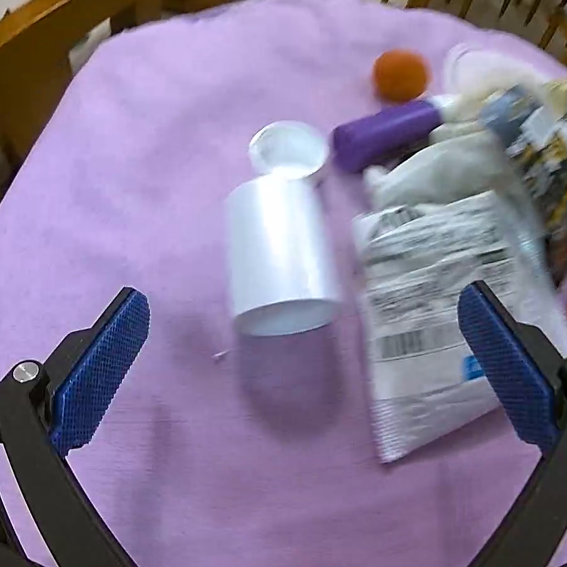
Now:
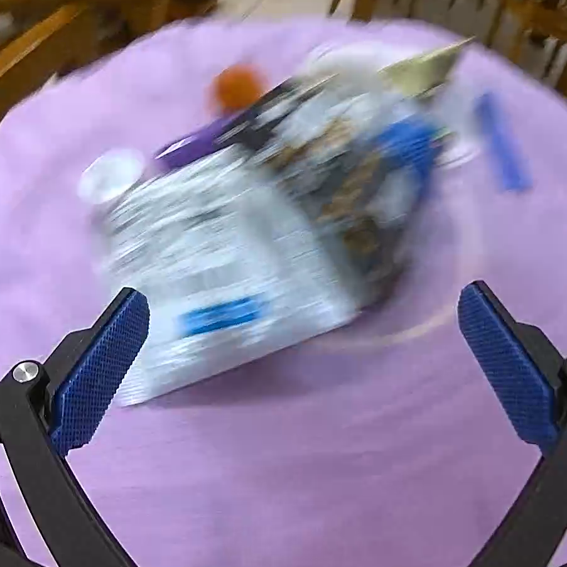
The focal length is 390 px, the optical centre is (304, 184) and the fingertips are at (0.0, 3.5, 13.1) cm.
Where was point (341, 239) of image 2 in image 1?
[547, 245]
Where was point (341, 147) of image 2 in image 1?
[562, 161]
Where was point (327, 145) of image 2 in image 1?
[554, 156]
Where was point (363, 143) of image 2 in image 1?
out of view
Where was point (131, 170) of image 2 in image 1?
[309, 143]
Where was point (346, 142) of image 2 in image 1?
[564, 159]
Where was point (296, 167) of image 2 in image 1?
[535, 169]
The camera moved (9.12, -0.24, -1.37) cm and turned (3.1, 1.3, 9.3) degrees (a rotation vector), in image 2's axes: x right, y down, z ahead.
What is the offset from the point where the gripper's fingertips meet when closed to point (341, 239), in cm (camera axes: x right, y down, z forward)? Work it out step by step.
In image 1: (547, 245)
Lens distortion: too large to triangulate
Depth by eye: about 15.0 cm
Right of the camera = (x - centre x) * depth / focal length = (341 - 304) * 15.0 / 390 = 1.4 cm
Down from the camera = (y - centre y) * depth / focal length = (239 - 184) * 15.0 / 390 = 2.1 cm
Offset = (right, down, depth) - fingertips = (1.4, 2.1, 15.0) - (0.0, 3.5, 13.1) = (1.4, -1.4, 1.9) cm
Would the fingertips close on that exact spot? no
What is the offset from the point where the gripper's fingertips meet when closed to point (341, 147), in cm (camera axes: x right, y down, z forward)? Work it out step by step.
In image 1: (562, 161)
Lens distortion: too large to triangulate
Depth by eye: about 16.3 cm
Right of the camera = (x - centre x) * depth / focal length = (341 - 304) * 16.3 / 390 = 1.5 cm
Down from the camera = (y - centre y) * depth / focal length = (147 - 184) * 16.3 / 390 = -1.5 cm
Offset = (right, down, depth) - fingertips = (1.5, -1.5, 16.3) - (0.0, 3.5, 13.1) = (1.5, -5.0, 3.2) cm
Would the fingertips close on that exact spot? no
